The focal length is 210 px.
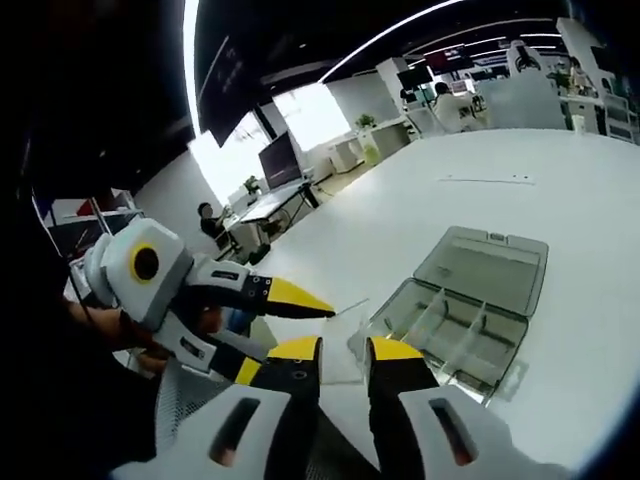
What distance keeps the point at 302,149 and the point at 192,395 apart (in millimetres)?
5300

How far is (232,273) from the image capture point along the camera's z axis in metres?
0.154

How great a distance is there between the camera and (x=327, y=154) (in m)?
5.018

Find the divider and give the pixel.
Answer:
(350, 325)

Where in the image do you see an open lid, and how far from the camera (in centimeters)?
(490, 262), 22.4 centimeters

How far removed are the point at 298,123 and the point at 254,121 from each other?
1.116 meters

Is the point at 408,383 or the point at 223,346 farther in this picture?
the point at 223,346

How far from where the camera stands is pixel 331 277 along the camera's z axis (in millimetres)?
427

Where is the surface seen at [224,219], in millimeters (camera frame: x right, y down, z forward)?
(-1907, -425, 3261)

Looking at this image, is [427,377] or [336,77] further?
[336,77]

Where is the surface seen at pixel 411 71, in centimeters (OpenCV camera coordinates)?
(140.4, -320.7, 275.7)

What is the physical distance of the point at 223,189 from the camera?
13.377 ft

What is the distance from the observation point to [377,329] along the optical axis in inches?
9.41

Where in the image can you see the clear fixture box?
(455, 325)

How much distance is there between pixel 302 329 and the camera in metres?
0.341

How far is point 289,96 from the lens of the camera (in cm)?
431.8

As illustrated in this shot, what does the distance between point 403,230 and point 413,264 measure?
0.116 meters

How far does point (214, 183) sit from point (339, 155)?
291.7 centimetres

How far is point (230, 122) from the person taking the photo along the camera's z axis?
80.4cm

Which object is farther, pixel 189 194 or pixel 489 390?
pixel 189 194
